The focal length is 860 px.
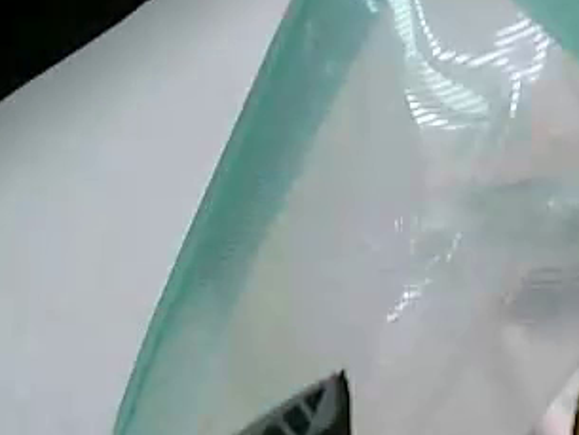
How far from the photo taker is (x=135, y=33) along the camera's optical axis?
0.508 m

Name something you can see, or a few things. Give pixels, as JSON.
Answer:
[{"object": "pouch", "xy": [429, 187]}]

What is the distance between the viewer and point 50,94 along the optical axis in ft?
1.628

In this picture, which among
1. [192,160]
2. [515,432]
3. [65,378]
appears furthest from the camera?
[192,160]

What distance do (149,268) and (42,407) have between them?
0.069 metres

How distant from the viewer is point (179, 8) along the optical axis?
0.509 metres

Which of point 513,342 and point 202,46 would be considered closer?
point 513,342

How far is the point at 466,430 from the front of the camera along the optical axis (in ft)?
0.864

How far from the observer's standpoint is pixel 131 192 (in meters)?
0.412

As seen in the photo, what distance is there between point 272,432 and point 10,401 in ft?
0.855

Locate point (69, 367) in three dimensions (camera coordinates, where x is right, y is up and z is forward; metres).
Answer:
(-0.086, -0.060, 0.352)

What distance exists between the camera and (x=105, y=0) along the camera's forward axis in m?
0.607

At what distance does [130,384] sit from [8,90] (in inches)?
13.10

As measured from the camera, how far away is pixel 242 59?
17.81 inches

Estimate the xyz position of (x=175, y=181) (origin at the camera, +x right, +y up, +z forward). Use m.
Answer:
(-0.052, 0.016, 0.406)

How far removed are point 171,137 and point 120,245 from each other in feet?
0.220

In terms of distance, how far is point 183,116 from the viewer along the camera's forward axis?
437 millimetres

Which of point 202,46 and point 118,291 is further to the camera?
point 202,46
